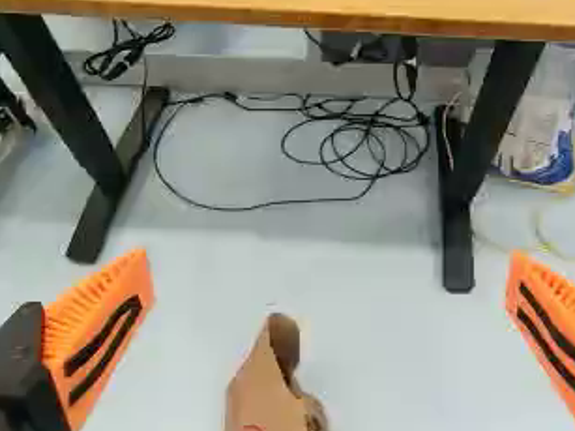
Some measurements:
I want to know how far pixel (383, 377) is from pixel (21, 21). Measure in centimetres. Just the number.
93.3
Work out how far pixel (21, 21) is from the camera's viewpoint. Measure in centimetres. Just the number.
76.4
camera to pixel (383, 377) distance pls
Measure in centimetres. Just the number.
93.8
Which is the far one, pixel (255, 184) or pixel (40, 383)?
pixel (255, 184)
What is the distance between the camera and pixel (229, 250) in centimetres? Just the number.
111.4
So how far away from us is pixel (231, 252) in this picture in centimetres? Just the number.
111.1
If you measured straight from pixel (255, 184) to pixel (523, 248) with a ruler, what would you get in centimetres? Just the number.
69.5
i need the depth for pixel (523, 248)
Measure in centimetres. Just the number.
105.9
